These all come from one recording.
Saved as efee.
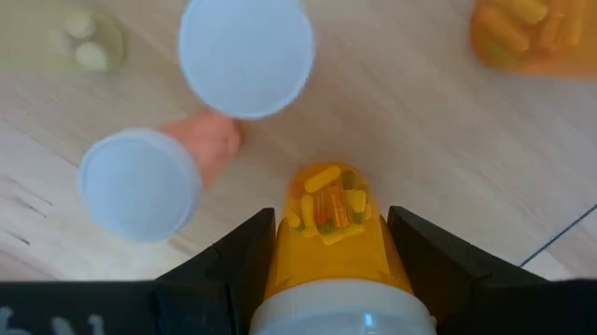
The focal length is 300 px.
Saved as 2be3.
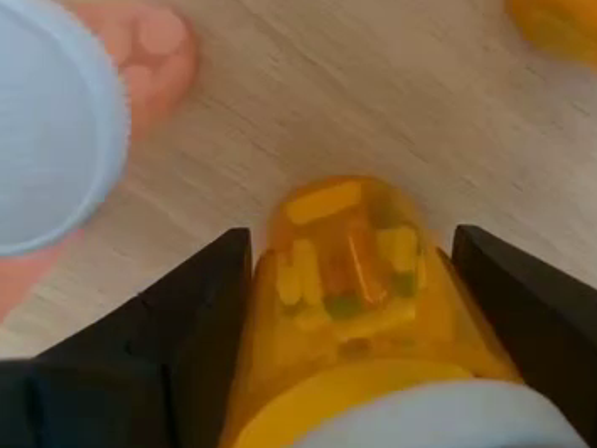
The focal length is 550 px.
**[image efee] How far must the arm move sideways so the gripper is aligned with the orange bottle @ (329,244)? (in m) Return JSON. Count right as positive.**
{"right_m": -0.004}

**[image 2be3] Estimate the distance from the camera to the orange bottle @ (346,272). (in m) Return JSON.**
{"answer_m": 0.083}

